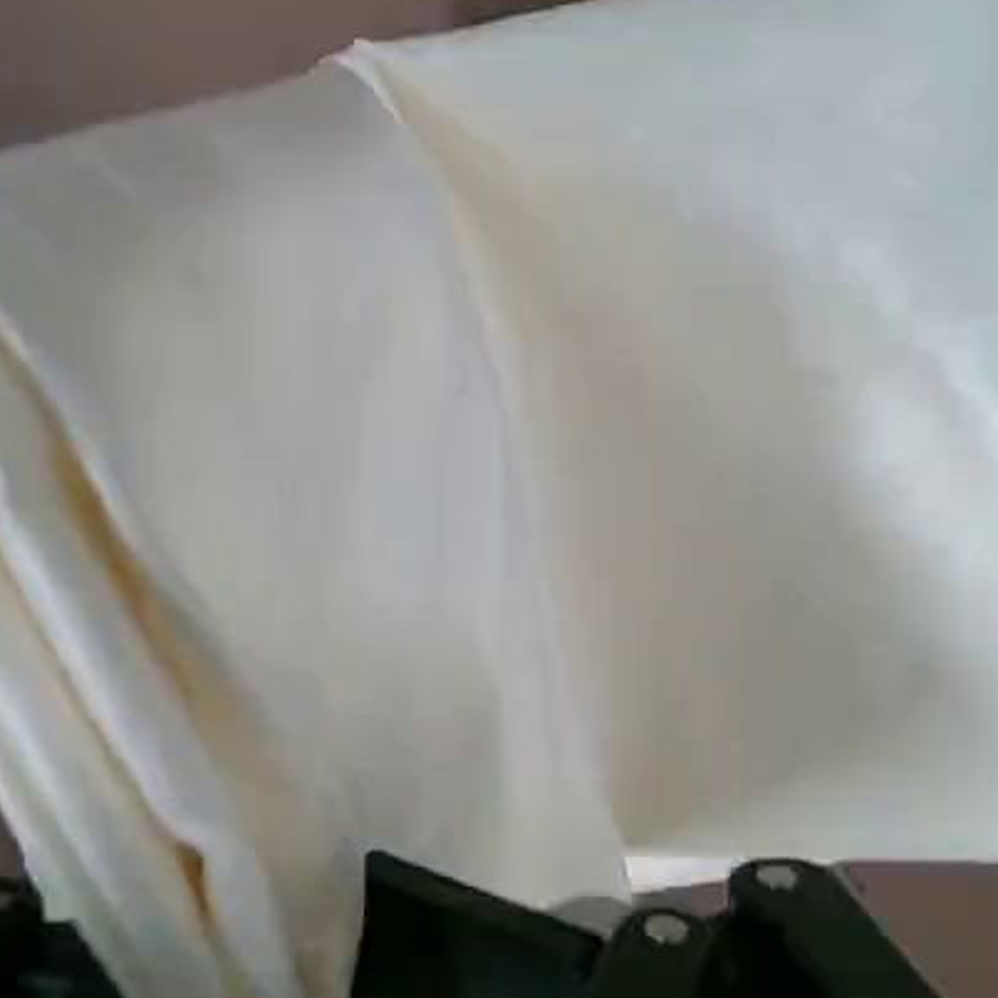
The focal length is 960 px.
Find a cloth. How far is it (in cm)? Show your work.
Position in the image: (736, 385)
Opposite edges: (343, 53), (576, 898)
Span in the image = √((576 − 343)² + (898 − 53)²) = 877 px
Physical span ≈ 21.8 cm
Distance from the camera = focal length × physical span ÷ span in the image = 960 × 21.8 ÷ 877 = 23.9 cm
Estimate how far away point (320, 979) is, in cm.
11.0
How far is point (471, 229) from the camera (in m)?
0.245
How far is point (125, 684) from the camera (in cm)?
9.9
